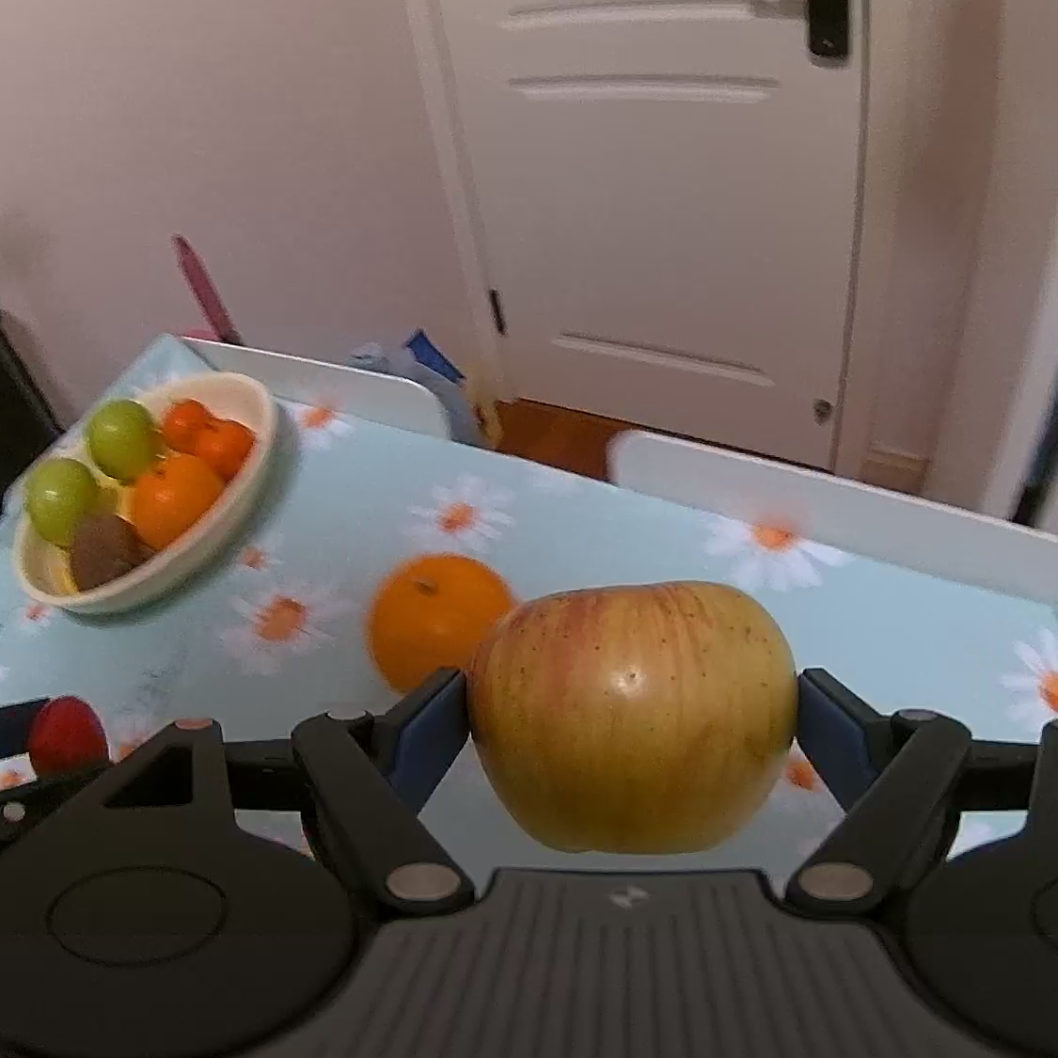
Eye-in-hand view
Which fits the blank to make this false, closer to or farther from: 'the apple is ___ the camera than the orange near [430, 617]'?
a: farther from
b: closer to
a
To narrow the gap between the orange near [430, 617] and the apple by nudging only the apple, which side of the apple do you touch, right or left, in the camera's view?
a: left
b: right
b
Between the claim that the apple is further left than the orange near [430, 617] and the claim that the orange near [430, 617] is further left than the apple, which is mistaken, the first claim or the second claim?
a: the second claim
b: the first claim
b
